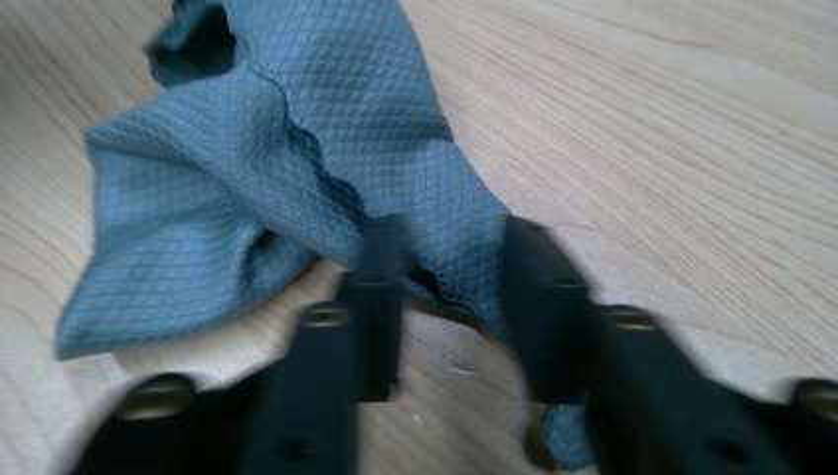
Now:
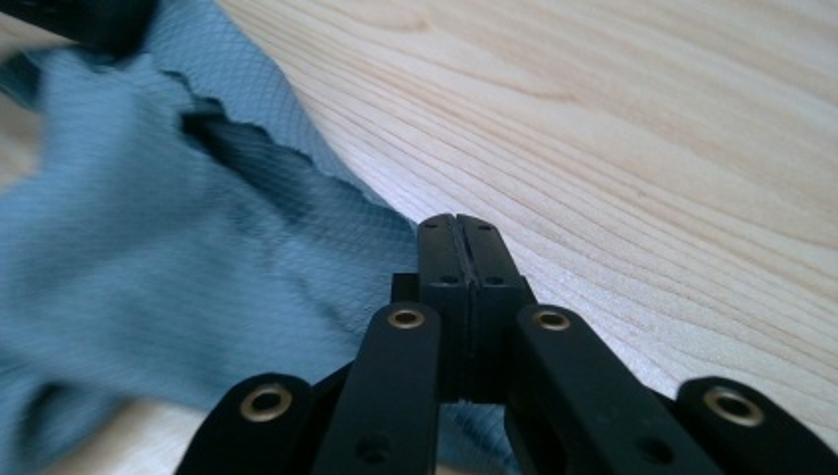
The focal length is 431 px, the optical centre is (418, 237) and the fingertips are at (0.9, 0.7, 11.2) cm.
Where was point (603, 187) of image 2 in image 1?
[744, 125]
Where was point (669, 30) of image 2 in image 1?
out of view
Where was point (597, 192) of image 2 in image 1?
[738, 129]
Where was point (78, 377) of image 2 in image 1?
[285, 231]
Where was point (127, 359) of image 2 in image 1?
[323, 223]
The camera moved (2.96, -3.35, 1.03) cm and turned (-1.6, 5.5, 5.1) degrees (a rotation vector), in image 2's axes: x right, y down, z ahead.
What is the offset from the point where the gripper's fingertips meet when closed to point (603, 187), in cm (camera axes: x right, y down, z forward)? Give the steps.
Match in image 1: (744, 125)
Lens distortion: small
Without the rotation = (744, 125) rotated by (1.6, -5.5, -5.1) degrees = (675, 94)
Disparity in y = 94 − 187 = -93 px
Pixels from centre = 94 − 237 = -143 px
Depth = (focal length × move down − pixels from centre × move ahead) / disparity = (431 × (-3.35) − (-143) × 1.03) / (-93) = (-1443.85 − (-147.29)) / (-93) = -1296.56 / (-93) = 13.9 cm
Right of the camera = (x − centre x) × depth / focal length = (603 − 418) × 13.9 / 431 = 6.0 cm
Down from the camera = (y − centre y) × depth / focal length = (187 − 237) × 13.9 / 431 = -1.6 cm
Offset = (right, down, depth) − fingertips = (6.0, -1.6, 13.9) − (0.9, 0.7, 11.2) = (5.1, -2.3, 2.7) cm
Between the fingers? no
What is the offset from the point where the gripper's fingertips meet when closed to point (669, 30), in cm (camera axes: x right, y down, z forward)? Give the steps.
Match in image 1: out of view, so can't triangulate
Depth ≈ 17.4 cm
Right of the camera = (x − centre x) × depth / focal length = (669 − 418) × 17.4 / 431 = 10.1 cm
Down from the camera = (y − centre y) × depth / focal length = (30 − 237) × 17.4 / 431 = -8.4 cm
Offset = (right, down, depth) − fingertips = (10.1, -8.4, 17.4) − (0.9, 0.7, 11.2) = (9.2, -9.1, 6.2) cm
Between the fingers? no
